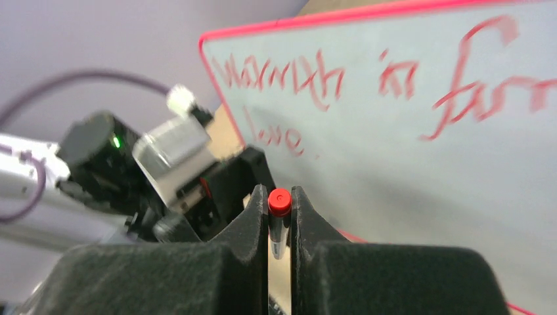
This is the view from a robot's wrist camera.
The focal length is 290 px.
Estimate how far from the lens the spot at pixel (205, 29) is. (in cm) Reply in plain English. From the lens, the spot at pixel (205, 29) is about 71.9 centimetres away.
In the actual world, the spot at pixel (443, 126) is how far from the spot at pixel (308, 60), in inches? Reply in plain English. The segment joining the spot at pixel (443, 126) and the spot at pixel (308, 60) has a length of 5.0 inches.
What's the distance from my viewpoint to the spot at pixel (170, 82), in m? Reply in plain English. The spot at pixel (170, 82) has a depth from the camera of 0.718 metres.
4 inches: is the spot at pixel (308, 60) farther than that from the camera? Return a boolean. true
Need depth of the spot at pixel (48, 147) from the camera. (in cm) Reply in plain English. The camera is separated from the spot at pixel (48, 147) by 33.6 centimetres.
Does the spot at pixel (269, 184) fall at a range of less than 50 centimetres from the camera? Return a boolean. true
